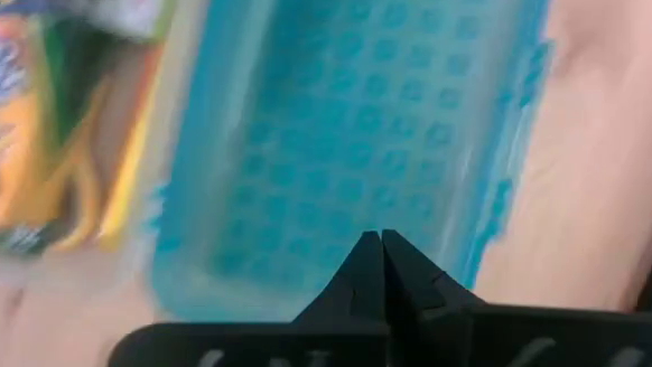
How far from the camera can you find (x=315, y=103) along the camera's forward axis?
0.183 m

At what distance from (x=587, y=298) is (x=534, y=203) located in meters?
0.057

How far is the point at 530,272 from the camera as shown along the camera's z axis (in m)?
0.180

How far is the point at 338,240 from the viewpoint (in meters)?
0.183

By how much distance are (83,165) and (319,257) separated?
128 millimetres

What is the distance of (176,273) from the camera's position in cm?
18.8

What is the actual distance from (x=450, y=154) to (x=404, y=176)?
0.026 metres

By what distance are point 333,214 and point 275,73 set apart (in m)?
0.077

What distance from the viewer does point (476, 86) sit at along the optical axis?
0.179m

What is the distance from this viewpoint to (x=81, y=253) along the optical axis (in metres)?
0.189

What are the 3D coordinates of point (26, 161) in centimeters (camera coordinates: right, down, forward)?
(-14.5, -1.0, 17.7)

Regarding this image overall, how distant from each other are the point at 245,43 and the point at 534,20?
14.6 centimetres

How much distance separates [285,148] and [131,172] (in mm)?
78

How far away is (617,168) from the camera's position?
0.177m

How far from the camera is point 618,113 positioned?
177mm

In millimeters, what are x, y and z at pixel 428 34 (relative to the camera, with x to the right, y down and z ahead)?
(52, -75, 180)

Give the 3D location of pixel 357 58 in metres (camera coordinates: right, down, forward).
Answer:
(0.016, -0.063, 0.181)

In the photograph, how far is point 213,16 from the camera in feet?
0.603
